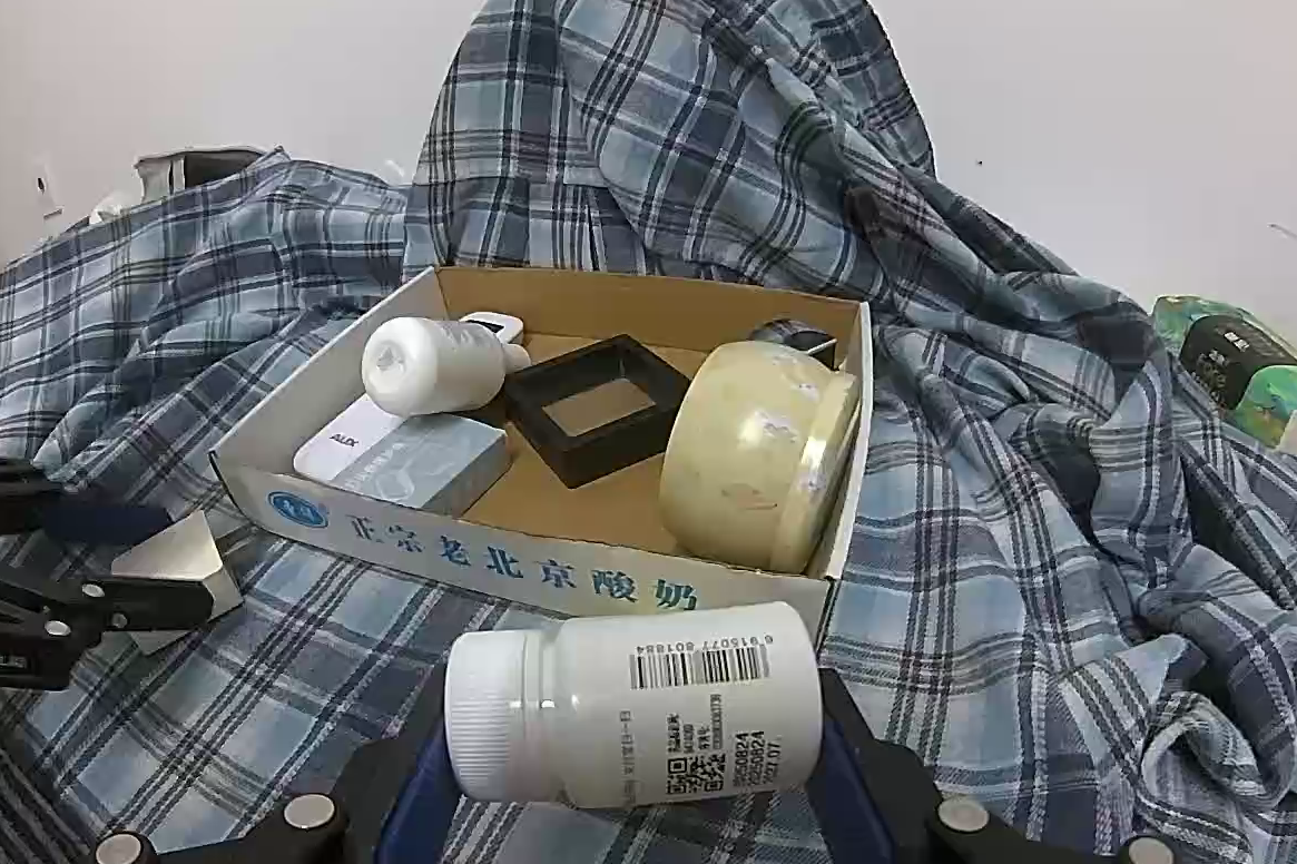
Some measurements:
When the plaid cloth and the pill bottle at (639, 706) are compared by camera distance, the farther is the plaid cloth.
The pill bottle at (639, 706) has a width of 30 mm.
